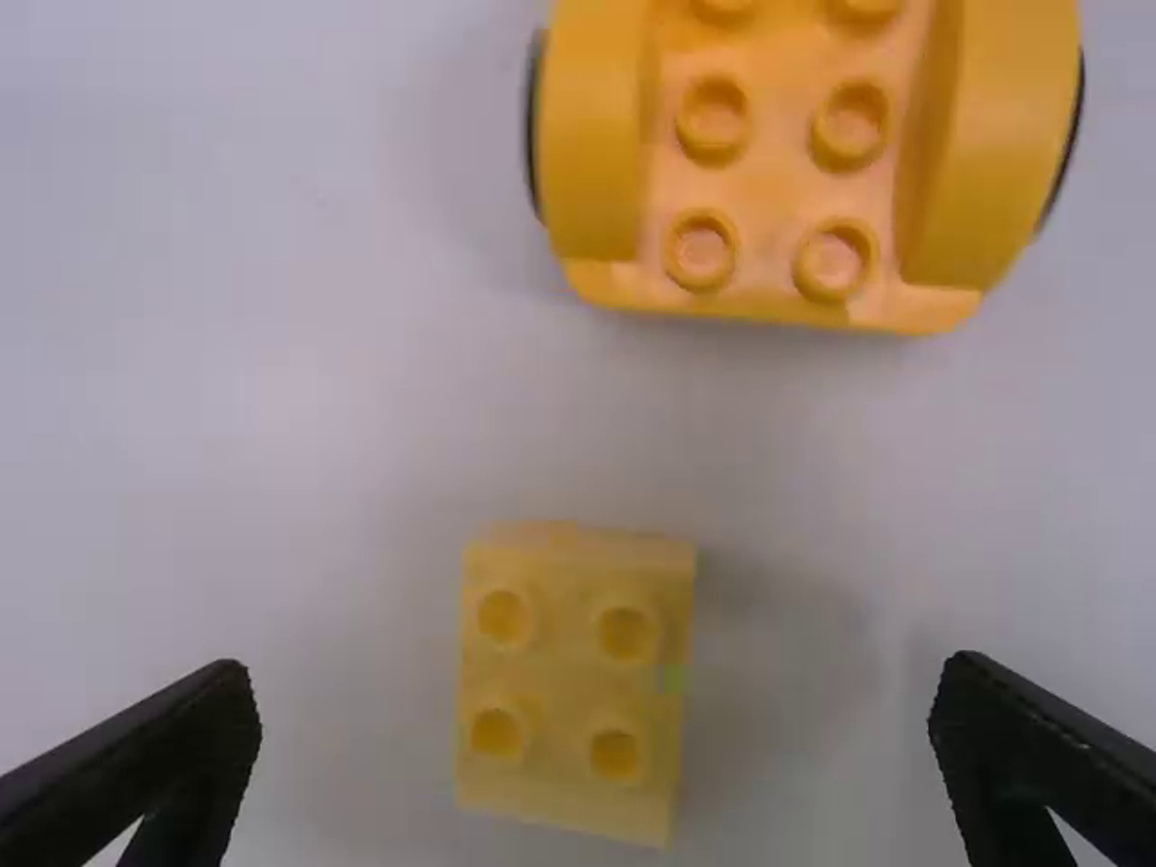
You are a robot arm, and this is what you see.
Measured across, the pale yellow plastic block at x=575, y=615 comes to 30 millimetres.
